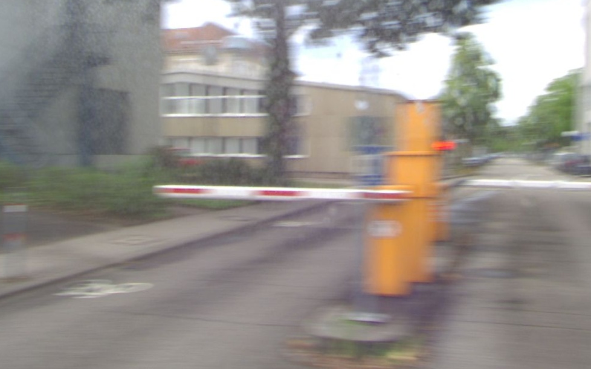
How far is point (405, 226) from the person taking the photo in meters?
5.64

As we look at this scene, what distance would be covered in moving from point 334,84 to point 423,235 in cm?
2997

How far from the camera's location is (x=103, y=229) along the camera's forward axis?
34.6 feet

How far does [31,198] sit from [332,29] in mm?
13772

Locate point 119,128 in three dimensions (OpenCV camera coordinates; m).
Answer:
(-6.56, -2.04, 22.38)

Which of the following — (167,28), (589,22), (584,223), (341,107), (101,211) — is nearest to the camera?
(101,211)

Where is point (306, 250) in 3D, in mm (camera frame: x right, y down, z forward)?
(180, 968, 9073)

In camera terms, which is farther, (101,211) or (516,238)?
(101,211)

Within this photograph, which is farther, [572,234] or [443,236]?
[572,234]

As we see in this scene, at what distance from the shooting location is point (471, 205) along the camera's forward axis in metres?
17.1

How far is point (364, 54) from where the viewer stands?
23.1 meters

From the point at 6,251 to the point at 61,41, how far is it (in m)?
12.4

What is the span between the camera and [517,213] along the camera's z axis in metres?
14.8

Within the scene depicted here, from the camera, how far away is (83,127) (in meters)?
20.4

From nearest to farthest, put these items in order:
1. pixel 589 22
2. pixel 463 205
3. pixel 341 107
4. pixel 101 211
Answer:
pixel 101 211 < pixel 463 205 < pixel 341 107 < pixel 589 22

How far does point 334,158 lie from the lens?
35684 mm

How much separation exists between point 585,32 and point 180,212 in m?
64.8

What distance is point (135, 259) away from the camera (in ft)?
27.8

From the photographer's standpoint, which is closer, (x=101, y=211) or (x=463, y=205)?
(x=101, y=211)

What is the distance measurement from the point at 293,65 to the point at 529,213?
7833 mm

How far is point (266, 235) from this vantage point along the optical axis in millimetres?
10895

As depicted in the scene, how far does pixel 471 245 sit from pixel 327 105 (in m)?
26.7

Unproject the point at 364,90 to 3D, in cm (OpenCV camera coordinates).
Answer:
(407, -539, 3485)
